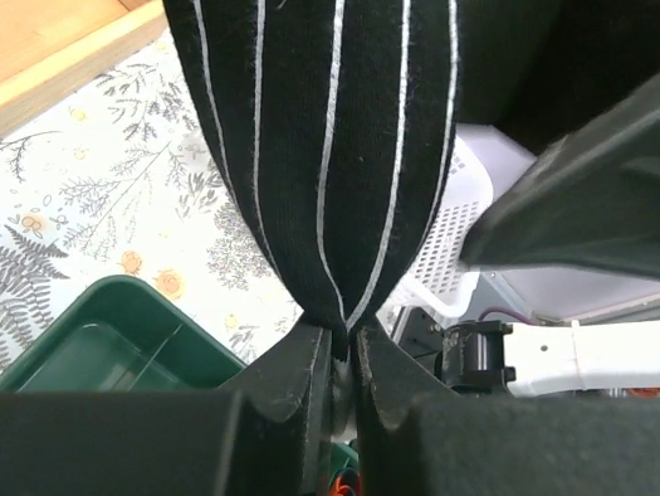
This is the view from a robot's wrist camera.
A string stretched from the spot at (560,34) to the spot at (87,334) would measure 15.0 in.
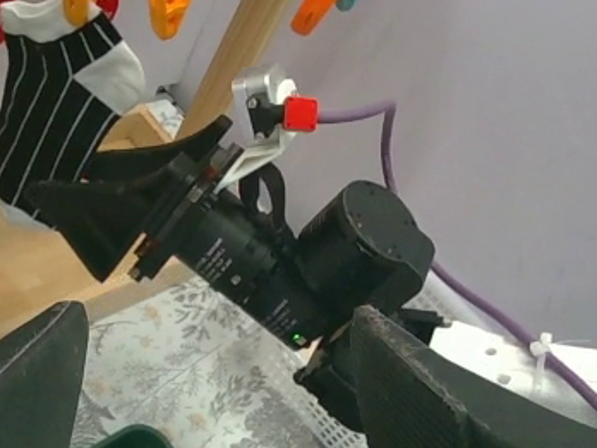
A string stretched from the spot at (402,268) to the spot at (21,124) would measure 10.2 in.
